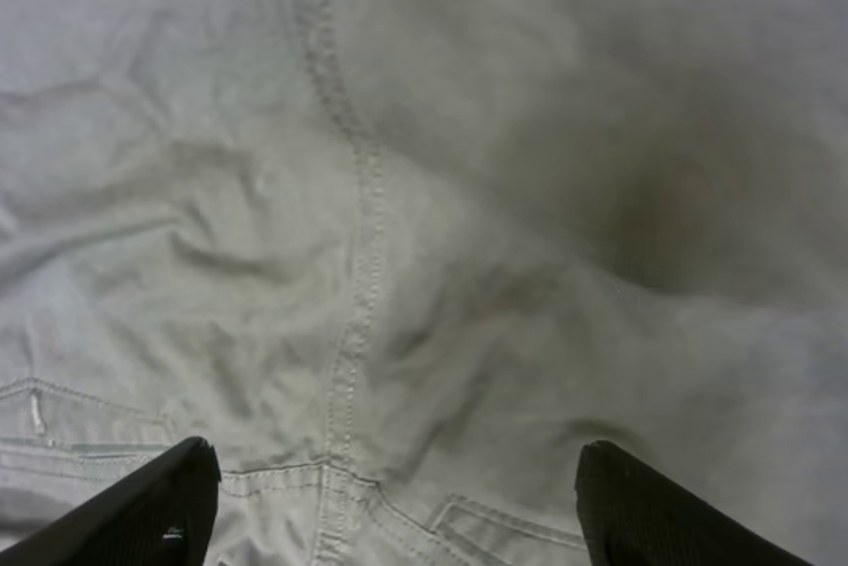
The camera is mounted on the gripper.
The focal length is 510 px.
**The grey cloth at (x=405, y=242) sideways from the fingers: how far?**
0.3 cm to the right

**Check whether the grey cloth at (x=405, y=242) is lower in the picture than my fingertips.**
no

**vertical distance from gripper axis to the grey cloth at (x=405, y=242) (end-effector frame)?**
1.4 cm up

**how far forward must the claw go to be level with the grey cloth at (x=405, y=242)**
8.3 cm

